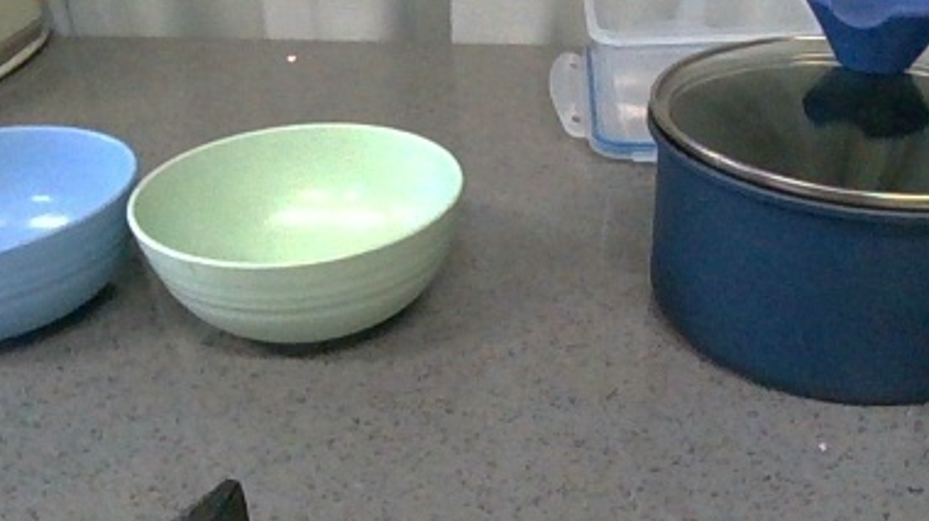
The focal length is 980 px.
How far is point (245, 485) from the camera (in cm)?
32.9
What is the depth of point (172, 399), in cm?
37.1
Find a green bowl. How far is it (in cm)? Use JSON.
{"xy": [301, 231], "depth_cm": 45.8}
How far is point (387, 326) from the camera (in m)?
0.41
